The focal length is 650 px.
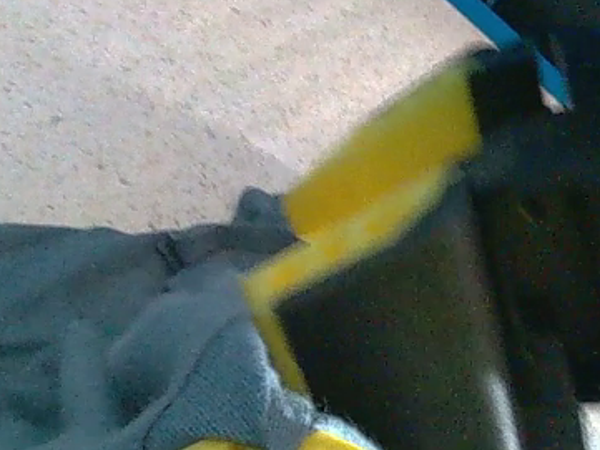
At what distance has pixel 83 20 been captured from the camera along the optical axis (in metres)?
0.462

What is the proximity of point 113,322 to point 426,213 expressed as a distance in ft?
0.901

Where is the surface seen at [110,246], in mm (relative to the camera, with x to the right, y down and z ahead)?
(-108, 12, 363)

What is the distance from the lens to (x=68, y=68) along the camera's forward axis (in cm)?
43.5

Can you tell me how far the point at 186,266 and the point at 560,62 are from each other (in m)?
0.270

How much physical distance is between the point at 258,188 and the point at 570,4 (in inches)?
14.94

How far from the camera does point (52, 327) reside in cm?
32.7

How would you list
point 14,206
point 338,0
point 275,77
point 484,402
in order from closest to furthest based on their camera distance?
point 484,402
point 14,206
point 275,77
point 338,0

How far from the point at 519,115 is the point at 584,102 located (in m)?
0.048

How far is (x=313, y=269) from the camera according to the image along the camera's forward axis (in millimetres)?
116

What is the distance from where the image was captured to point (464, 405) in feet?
0.347

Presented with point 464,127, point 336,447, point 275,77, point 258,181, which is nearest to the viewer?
point 336,447

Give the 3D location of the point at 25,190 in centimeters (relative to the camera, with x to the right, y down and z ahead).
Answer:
(-16.4, -2.1, 37.9)

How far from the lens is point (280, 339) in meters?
0.110

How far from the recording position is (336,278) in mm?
105

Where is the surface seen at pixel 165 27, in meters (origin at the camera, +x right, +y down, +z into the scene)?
(-0.102, -0.150, 0.486)

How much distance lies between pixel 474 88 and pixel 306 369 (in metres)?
0.084

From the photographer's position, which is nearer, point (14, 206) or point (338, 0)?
point (14, 206)

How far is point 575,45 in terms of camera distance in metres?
0.135

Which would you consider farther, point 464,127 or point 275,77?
point 275,77

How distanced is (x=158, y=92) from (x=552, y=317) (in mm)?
391

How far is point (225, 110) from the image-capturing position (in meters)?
0.463
